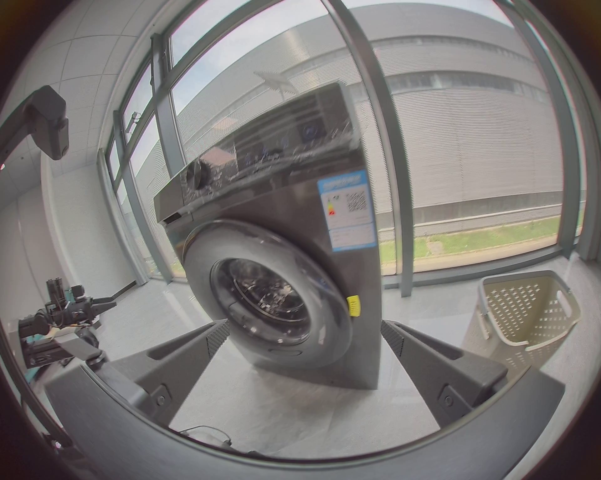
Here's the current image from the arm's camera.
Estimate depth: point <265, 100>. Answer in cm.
75 centimeters.
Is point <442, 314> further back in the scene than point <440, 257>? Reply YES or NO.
NO.
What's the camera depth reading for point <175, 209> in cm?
34 centimeters.
